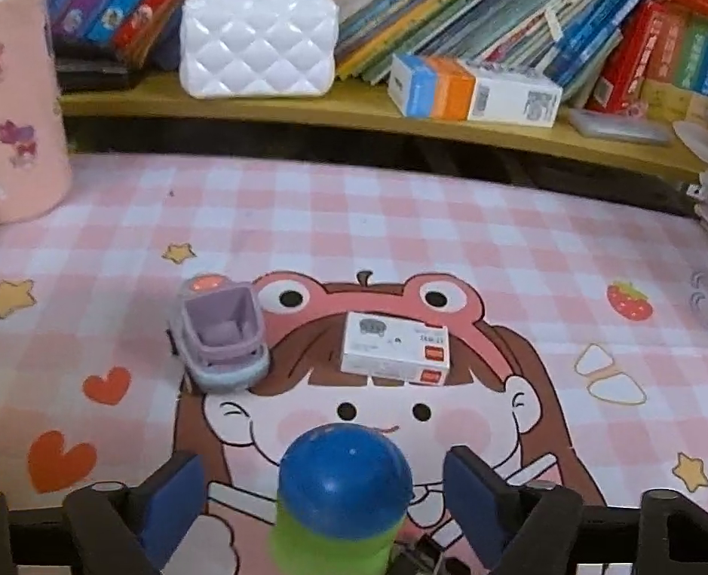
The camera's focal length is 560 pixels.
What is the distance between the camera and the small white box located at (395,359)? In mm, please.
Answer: ~274 mm
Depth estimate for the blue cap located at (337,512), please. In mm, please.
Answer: ~153 mm
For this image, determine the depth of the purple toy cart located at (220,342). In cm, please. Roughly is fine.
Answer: ~25 cm
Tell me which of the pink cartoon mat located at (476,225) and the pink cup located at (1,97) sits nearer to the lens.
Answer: the pink cup
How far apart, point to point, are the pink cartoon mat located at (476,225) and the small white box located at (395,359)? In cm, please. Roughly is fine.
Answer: ~17 cm
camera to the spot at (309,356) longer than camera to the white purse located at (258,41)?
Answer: no
